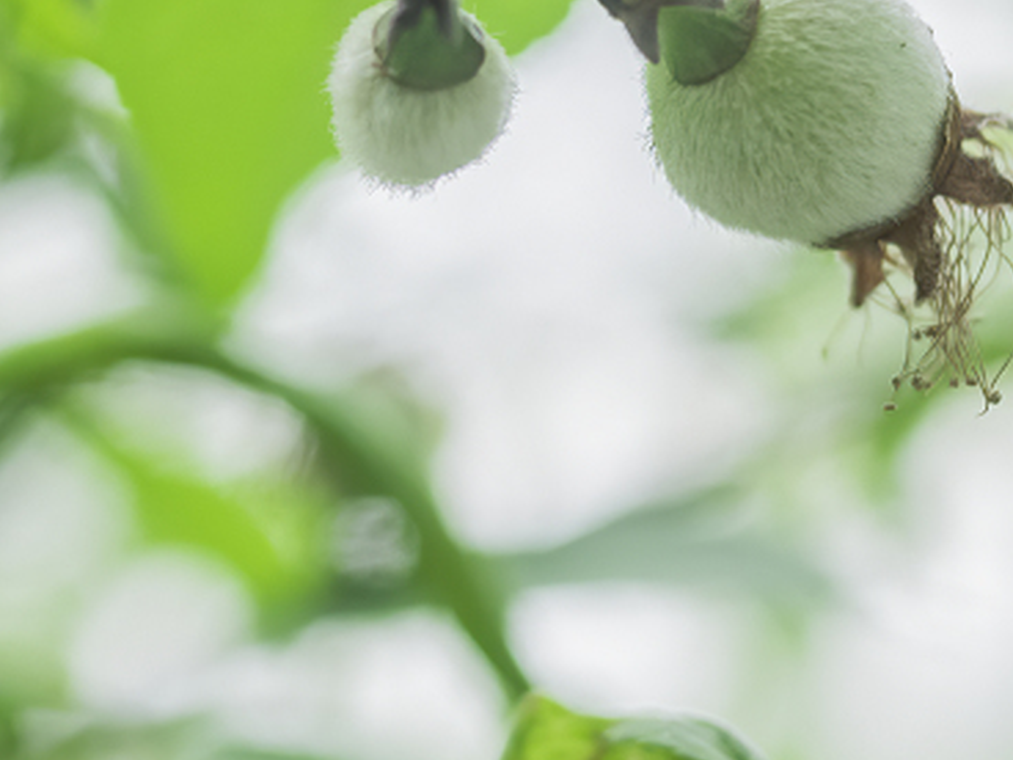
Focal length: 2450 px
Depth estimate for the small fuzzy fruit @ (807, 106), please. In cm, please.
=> 11.6cm
